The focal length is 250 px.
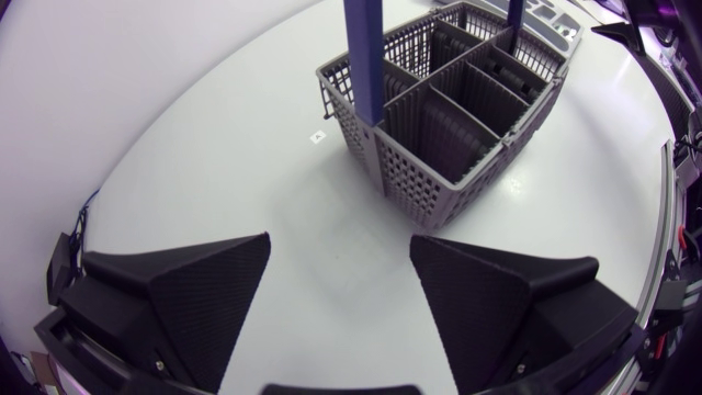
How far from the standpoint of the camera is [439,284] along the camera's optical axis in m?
0.083

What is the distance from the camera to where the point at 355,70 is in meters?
0.131

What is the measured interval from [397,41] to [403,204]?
16.4 centimetres

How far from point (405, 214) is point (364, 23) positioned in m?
0.187

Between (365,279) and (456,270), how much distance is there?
167 millimetres

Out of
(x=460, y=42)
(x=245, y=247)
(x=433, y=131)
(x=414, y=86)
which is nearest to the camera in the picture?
(x=245, y=247)

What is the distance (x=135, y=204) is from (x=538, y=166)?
637mm

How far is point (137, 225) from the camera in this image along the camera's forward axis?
32.4 cm

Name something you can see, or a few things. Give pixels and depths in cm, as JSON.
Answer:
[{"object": "basket", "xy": [422, 180], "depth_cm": 15.2}]

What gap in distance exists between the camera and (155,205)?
332 millimetres

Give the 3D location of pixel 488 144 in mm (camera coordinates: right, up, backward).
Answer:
(105, 25, -153)

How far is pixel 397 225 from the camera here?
241 millimetres

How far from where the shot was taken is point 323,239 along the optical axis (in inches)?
9.91

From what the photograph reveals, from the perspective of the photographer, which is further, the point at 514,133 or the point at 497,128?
the point at 497,128

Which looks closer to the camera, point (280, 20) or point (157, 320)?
point (157, 320)

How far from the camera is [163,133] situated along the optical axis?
418 millimetres

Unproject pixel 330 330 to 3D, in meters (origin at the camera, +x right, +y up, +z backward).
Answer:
(-0.010, -0.145, -0.206)

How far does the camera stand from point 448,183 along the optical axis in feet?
0.433
